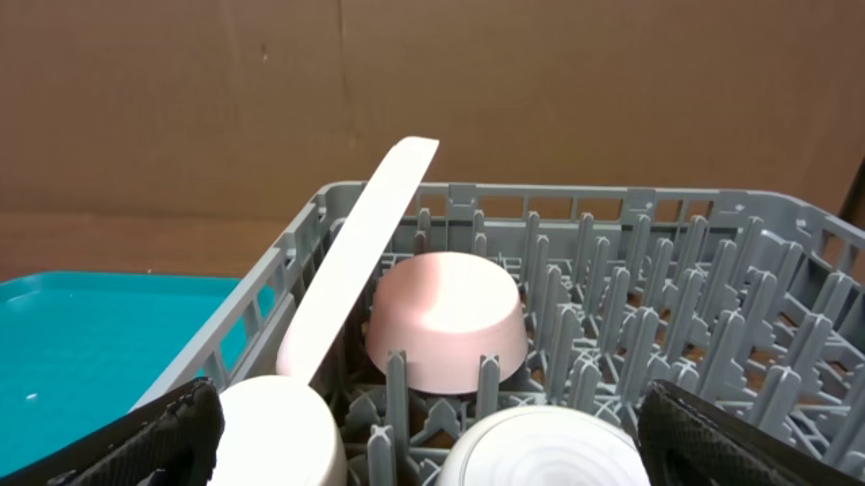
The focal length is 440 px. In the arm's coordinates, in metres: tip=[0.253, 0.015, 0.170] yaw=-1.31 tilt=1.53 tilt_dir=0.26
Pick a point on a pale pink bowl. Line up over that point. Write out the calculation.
Pale pink bowl: at (446, 317)
Going straight down, the gripper lands: below the picture
Offset right in the picture ≈ 0.010 m
Offset up in the picture ≈ 0.150 m
Picture right, in the arm's axes = (cos(yaw), sin(yaw)) = (cos(-1.31), sin(-1.31)) = (0.258, -0.966)
Picture up, in the arm's axes = (-sin(yaw), cos(yaw)) = (0.966, 0.258)
Move = offset right × picture right + offset up × picture up = 0.010 × (0.258, -0.966) + 0.150 × (0.966, 0.258) = (0.147, 0.029) m
Goal = tip + move = (0.253, 0.015) + (0.147, 0.029) = (0.400, 0.044) m
Length of the move = √(0.147² + 0.029²) = 0.150 m
Already lined up (within 0.02 m)? 0.150 ≥ 0.02, so no
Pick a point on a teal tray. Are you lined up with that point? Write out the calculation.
Teal tray: at (97, 328)
Going straight down, the gripper lands: below the picture
Offset right in the picture ≈ -0.311 m
Offset up in the picture ≈ 0.256 m
Picture right, in the arm's axes = (cos(yaw), sin(yaw)) = (cos(-1.31), sin(-1.31)) = (0.258, -0.966)
Picture up, in the arm's axes = (-sin(yaw), cos(yaw)) = (0.966, 0.258)
Move = offset right × picture right + offset up × picture up = -0.311 × (0.258, -0.966) + 0.256 × (0.966, 0.258) = (0.167, 0.366) m
Goal = tip + move = (0.253, 0.015) + (0.167, 0.366) = (0.420, 0.381) m
Length of the move = √(0.167² + 0.366²) = 0.402 m
Lined up (within 0.02 m)? 0.402 ≥ 0.02, so no
